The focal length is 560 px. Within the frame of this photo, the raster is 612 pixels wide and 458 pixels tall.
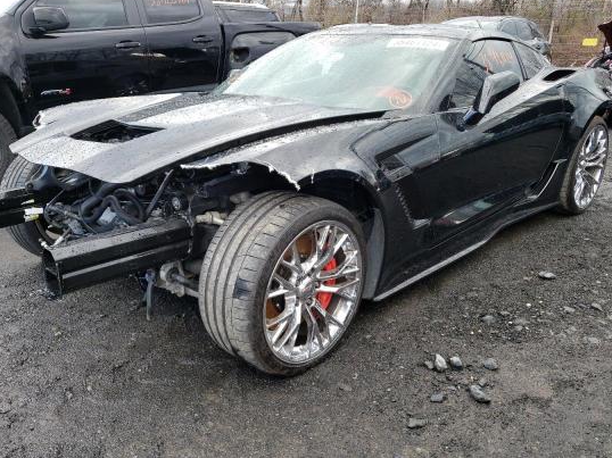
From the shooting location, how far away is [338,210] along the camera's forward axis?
244cm

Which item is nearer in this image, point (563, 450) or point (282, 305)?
point (563, 450)

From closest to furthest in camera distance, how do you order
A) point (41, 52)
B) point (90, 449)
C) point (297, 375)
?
point (90, 449) < point (297, 375) < point (41, 52)

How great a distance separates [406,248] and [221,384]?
1.12 metres

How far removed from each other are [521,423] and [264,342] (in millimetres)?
1039

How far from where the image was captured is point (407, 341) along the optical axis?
9.01 feet

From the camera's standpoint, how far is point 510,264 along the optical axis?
3668 millimetres

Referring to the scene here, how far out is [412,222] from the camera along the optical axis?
2789 millimetres

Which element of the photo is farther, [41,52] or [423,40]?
[41,52]

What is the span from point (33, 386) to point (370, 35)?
2.66 metres

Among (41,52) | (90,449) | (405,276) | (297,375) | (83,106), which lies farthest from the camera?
(41,52)

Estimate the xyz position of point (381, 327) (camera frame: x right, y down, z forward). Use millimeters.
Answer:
(383, 503, 2867)

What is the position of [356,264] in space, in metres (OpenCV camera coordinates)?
(0.23, 0.16, 2.60)

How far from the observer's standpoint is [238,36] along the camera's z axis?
247 inches

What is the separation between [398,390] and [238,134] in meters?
1.27

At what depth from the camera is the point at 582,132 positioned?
4.25m

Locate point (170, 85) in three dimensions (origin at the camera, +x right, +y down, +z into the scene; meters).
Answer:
(-1.37, -1.45, 5.68)

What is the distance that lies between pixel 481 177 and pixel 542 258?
0.89 metres

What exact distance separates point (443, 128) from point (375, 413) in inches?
58.3

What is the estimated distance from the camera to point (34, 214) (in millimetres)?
2780

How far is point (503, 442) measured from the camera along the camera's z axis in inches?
82.0

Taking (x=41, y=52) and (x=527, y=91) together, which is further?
(x=41, y=52)

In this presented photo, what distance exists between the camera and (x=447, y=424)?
218 centimetres
